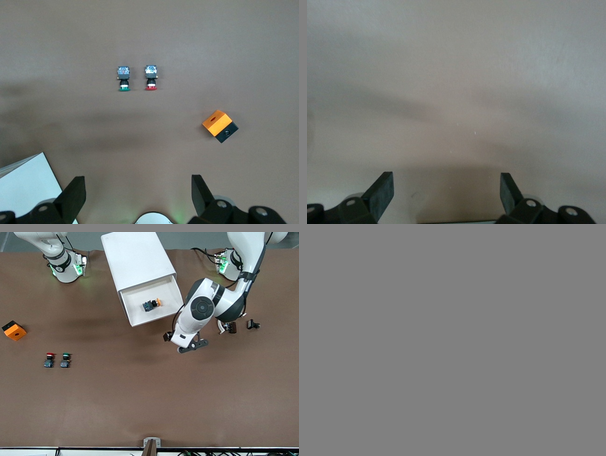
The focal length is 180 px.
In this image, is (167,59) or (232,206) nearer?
(232,206)

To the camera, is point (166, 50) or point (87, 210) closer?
point (166, 50)

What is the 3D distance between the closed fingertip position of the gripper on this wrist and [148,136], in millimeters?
483

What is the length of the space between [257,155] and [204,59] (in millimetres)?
394

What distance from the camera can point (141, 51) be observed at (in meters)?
0.593

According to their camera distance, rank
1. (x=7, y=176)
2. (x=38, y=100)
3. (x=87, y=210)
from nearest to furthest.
(x=7, y=176)
(x=38, y=100)
(x=87, y=210)

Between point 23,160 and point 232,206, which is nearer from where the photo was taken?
point 232,206

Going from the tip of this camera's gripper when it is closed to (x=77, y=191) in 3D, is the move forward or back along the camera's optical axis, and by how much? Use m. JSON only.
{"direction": "back", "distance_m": 0.030}

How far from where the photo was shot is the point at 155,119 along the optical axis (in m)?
0.634

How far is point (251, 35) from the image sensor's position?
1.872ft

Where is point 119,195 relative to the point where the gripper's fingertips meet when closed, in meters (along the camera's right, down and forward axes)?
(-0.110, 0.260, 0.532)

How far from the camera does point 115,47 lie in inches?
23.37

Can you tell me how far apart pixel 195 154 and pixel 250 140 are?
7.81 inches

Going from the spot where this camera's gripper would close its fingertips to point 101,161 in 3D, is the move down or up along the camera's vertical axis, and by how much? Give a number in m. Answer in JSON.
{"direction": "down", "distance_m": 0.121}

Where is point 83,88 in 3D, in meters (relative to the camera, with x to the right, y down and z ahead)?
(-0.232, -0.082, 0.623)

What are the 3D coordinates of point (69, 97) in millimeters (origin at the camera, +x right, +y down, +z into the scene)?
(-282, -54, 630)

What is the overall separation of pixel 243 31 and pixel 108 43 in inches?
17.07

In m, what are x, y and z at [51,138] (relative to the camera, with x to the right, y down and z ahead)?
(-0.366, 0.096, 0.662)

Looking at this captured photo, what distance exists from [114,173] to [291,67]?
28.03 inches

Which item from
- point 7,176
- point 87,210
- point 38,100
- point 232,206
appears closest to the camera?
point 232,206

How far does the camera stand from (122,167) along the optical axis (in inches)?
26.50

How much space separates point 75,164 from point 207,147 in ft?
1.609

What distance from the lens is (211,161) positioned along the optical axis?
65.5 centimetres

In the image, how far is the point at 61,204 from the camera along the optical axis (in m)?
0.113

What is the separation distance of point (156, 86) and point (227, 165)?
387 mm

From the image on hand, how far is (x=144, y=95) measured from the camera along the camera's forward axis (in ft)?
2.034

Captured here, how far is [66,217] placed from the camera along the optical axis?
11.8 cm
